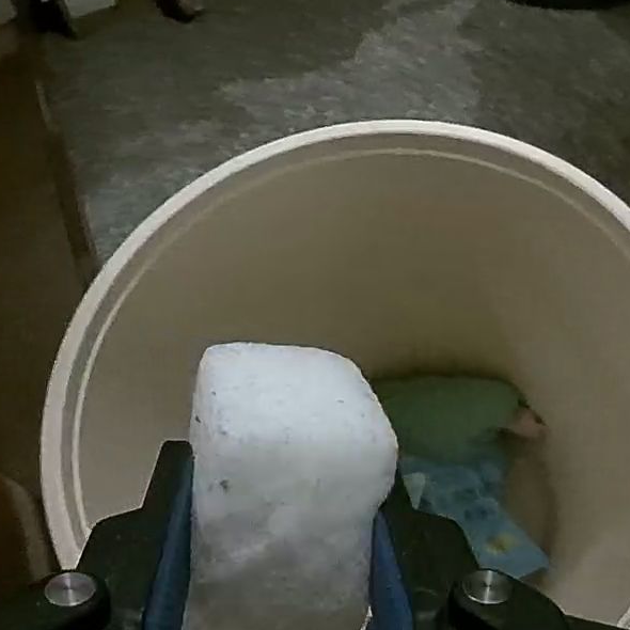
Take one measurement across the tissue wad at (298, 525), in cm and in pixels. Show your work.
True size ≈ 2.8 cm
Edges: (193, 520), (371, 529)
Size in the image = sqrt((371 - 193)^2 + (529 - 520)^2) = 178 px
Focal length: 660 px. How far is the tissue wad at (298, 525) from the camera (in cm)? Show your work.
Depth = focal length * true size / size in the image = 660 * 2.8 / 178 = 10.4 cm
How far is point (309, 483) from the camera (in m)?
0.10
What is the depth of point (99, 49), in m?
1.02
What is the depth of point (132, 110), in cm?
91.7
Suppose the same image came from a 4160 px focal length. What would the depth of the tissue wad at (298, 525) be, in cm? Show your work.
Depth = focal length * true size / size in the image = 4160 * 2.8 / 178 = 65.4 cm
